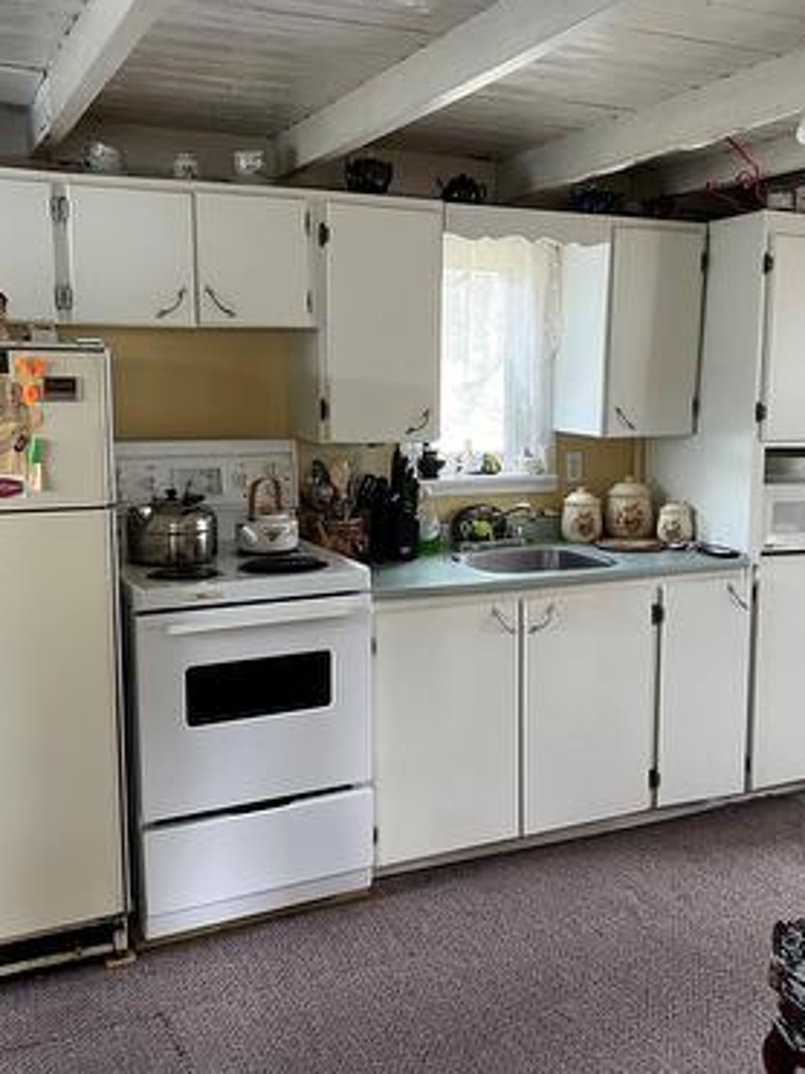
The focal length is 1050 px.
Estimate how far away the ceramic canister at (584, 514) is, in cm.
393.0
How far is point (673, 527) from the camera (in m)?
3.889
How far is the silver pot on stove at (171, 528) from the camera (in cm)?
294.5
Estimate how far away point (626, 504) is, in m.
3.963
